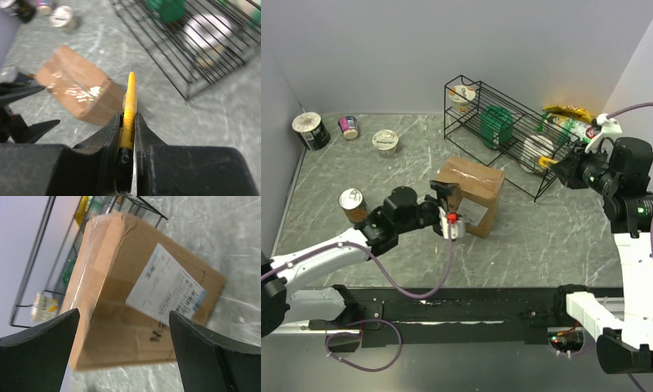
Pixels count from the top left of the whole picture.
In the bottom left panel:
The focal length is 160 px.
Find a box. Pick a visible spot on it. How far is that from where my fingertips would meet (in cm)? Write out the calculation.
Where the fingertips would meet: pixel (123, 314), depth ~ 14.9 cm
Box: pixel (114, 311), depth ~ 16.6 cm
Ahead = object depth - fingertip depth = 16.6 - 14.9 = 1.7 cm
Right of the fingertips ~ -1.1 cm
Down from the fingertips ~ -0.1 cm
Straight-line distance = sqrt(ahead**2 + right**2 + down**2) = sqrt(1.7**2 + (-1.1)**2 + (-0.1)**2) = 2.0 cm
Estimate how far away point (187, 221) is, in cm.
36.6
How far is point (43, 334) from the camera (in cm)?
9.0
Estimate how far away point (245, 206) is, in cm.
28.0
